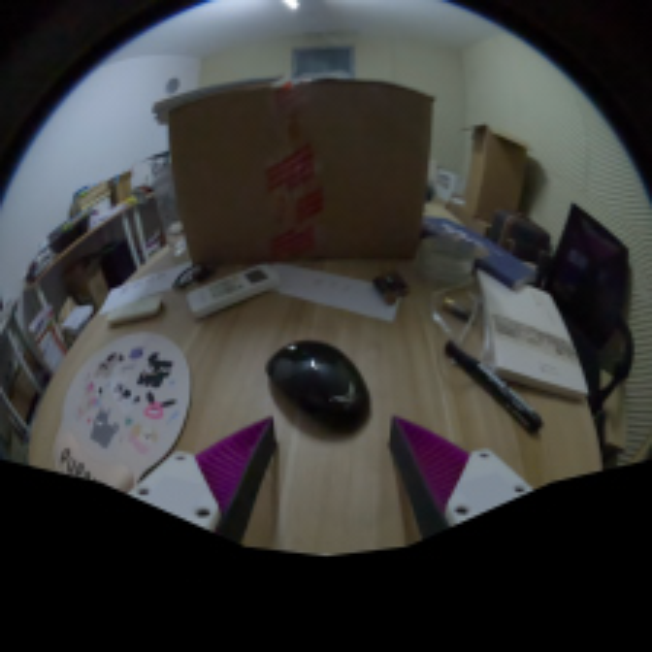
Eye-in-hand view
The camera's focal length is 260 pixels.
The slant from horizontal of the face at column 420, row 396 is 0°.
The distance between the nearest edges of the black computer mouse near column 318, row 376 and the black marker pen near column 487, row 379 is 10.6 cm.
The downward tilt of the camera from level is 41°.
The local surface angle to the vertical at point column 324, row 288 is 89°.
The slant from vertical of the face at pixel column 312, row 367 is 83°.
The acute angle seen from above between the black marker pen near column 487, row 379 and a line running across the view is 53°.
